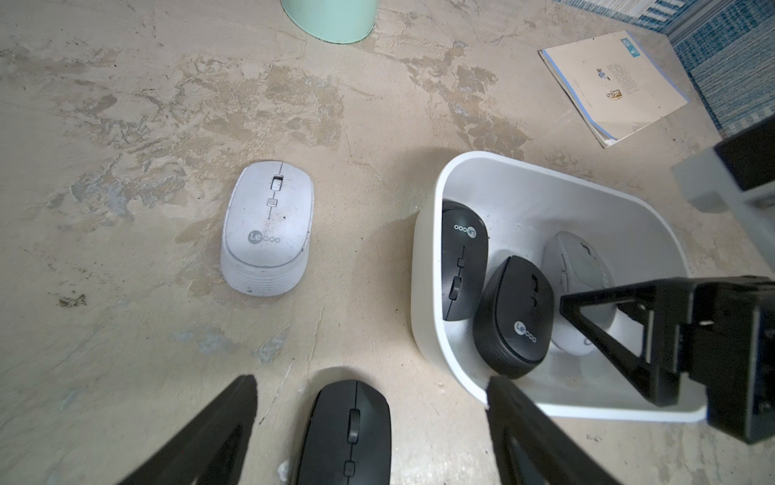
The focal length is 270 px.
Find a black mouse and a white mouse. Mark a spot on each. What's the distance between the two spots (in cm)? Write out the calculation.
Black mouse: pixel (348, 433), depth ≈ 16.3 cm
White mouse: pixel (269, 227), depth ≈ 18.0 cm
Offset across the image ≈ 12.8 cm
Depth offset = 18.0 - 16.3 = 1.7 cm
Straight-line distance = √(offset across the image² + depth offset²) = √(12.8² + 1.7²) = 12.9 cm
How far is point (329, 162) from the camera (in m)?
0.242
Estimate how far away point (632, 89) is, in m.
0.430
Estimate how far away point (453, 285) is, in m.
0.207
